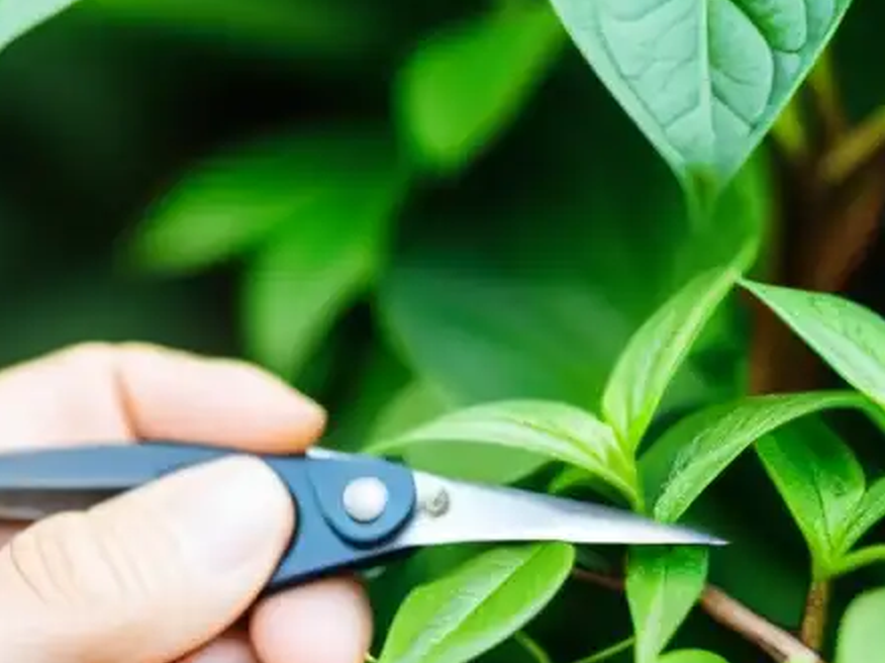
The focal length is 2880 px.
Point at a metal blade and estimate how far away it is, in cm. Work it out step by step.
Position in the image: (526, 520)
Edge pixels: (415, 510), (722, 540)
Size in pixels = √((722 − 415)² + (540 − 510)²) = 308 px
Actual size ≈ 4.7 cm
Depth = focal length × actual size / size in pixels = 2880 × 4.7 / 308 = 43.9 cm
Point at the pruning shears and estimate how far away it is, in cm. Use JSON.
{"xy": [318, 486], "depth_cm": 46.9}
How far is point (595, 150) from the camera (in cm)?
51.6
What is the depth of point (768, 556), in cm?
47.9
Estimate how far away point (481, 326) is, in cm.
50.2
